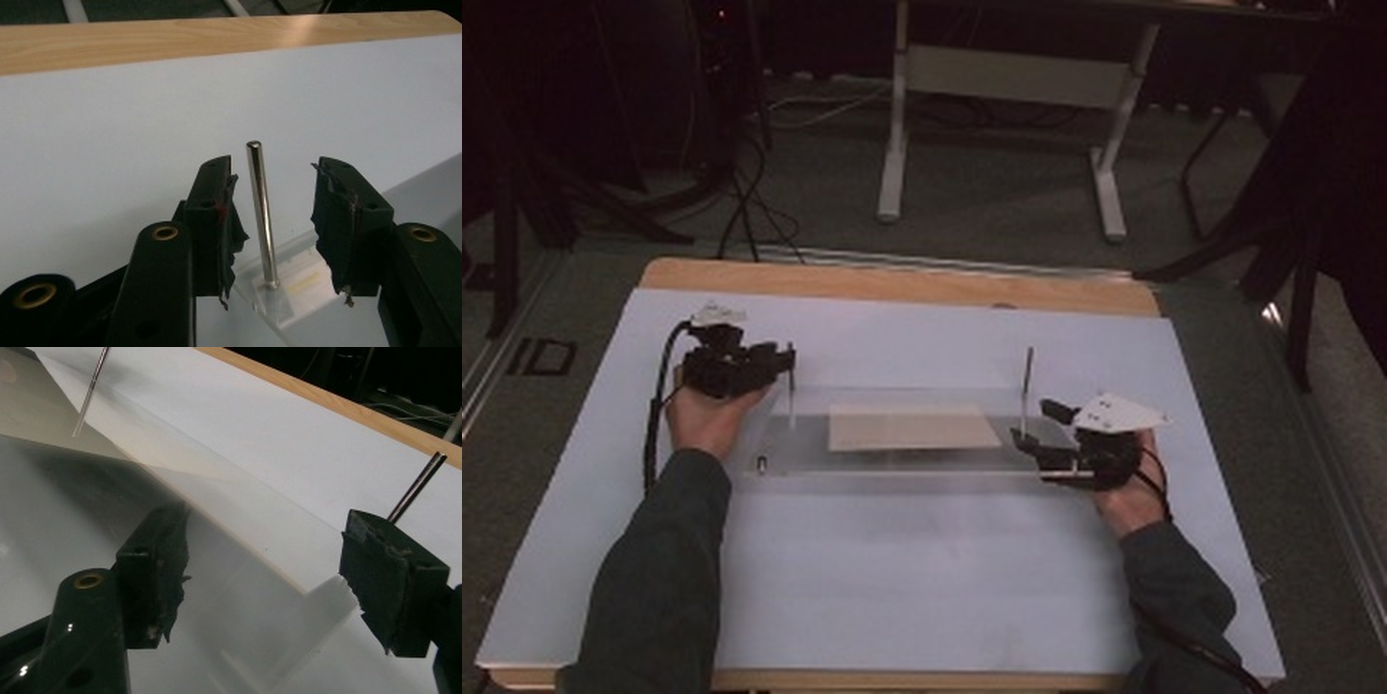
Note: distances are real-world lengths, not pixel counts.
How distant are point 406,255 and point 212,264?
1.71 inches

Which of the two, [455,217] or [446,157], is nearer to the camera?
[455,217]

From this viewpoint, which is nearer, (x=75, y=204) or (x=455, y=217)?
(x=75, y=204)

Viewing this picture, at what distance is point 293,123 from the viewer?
227 millimetres

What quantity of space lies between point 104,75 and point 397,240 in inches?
8.20

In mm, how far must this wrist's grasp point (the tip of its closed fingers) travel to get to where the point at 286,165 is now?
93

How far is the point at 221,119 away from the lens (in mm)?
214

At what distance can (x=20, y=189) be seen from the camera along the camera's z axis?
0.514 feet

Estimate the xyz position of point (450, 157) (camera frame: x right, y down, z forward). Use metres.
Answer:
(0.179, -0.013, 0.244)

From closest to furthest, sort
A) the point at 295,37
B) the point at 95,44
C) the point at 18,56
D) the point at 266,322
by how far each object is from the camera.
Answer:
the point at 266,322
the point at 18,56
the point at 95,44
the point at 295,37

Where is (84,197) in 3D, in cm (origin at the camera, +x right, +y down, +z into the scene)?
(-7.3, 1.2, 16.0)

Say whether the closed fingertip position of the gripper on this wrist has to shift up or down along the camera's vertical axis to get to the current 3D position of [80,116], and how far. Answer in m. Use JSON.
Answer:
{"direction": "up", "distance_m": 0.036}

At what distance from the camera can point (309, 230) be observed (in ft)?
0.577

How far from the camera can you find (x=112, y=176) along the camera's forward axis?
6.73 inches

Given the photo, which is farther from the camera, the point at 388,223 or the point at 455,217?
the point at 455,217

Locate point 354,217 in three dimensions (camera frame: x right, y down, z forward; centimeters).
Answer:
(3.0, 1.1, 7.6)

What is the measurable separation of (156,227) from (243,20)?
1.063 feet

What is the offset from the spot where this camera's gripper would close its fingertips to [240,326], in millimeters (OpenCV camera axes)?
(-11, 66, 28)

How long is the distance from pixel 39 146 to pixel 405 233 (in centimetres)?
17.8

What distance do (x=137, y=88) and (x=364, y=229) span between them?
7.23 inches

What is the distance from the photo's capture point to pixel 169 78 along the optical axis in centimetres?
22.8

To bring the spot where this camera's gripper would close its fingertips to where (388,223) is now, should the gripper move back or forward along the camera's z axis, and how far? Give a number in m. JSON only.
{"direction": "back", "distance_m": 0.037}

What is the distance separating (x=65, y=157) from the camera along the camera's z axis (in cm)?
17.2

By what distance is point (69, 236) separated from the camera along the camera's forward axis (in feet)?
0.484

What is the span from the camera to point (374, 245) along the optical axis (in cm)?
7.6

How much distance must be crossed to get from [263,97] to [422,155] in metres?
0.132

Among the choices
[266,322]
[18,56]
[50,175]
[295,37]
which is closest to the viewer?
[266,322]
